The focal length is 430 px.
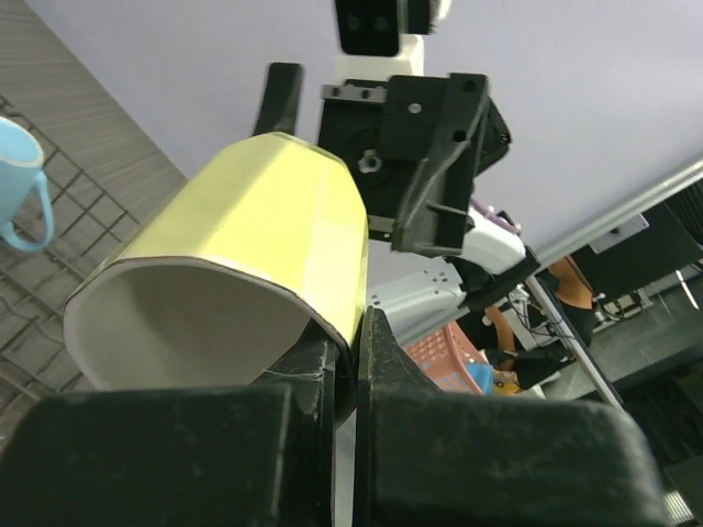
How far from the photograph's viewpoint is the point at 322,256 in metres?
0.125

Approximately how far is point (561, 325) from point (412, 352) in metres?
0.328

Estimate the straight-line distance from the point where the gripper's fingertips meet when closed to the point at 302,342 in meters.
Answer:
0.044

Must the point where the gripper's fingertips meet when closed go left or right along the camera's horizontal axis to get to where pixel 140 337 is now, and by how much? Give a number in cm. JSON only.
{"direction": "left", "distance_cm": 6.7}

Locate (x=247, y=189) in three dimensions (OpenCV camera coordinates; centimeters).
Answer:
(-3.1, -2.2, 12.6)

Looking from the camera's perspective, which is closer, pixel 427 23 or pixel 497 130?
pixel 427 23

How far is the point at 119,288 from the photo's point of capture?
128mm

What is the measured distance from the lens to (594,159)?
747mm

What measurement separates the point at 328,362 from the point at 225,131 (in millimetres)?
767

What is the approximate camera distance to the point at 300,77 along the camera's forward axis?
26.6 centimetres

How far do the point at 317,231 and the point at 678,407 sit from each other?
4.524 metres

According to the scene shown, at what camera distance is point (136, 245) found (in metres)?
0.104

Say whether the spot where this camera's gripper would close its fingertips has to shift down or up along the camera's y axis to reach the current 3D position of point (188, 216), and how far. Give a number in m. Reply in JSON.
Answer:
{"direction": "up", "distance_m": 0.030}

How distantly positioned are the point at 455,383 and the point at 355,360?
89.1 centimetres

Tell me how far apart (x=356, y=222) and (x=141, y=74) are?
76.5 cm

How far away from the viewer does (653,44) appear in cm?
66.5

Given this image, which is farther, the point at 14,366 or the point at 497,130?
the point at 14,366

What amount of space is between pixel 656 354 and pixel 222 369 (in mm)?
4753

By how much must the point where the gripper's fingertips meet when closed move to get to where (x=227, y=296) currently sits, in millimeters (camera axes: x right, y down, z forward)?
(-43, -5, 8)

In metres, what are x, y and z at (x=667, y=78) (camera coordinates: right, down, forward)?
(0.508, -0.300, 0.683)

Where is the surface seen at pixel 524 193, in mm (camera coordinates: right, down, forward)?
(316, -131, 783)

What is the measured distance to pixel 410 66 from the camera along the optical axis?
0.890 feet

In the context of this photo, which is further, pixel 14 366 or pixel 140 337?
pixel 14 366

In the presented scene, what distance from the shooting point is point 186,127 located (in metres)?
0.781

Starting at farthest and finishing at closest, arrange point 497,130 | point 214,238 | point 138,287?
point 497,130 → point 138,287 → point 214,238

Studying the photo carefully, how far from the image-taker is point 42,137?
0.542 metres

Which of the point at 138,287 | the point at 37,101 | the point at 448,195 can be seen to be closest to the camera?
the point at 138,287
